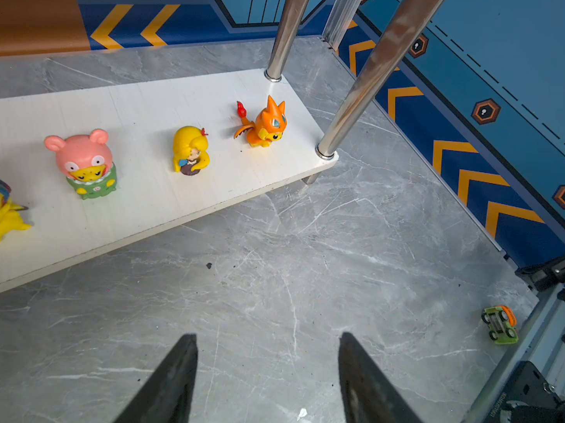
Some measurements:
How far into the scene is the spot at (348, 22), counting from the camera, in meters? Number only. 0.684
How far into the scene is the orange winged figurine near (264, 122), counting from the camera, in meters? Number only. 0.306
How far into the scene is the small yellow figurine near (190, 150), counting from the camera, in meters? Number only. 0.262
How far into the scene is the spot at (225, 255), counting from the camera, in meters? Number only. 0.341
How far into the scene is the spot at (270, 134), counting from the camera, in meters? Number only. 0.312
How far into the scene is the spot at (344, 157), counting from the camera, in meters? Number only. 0.500
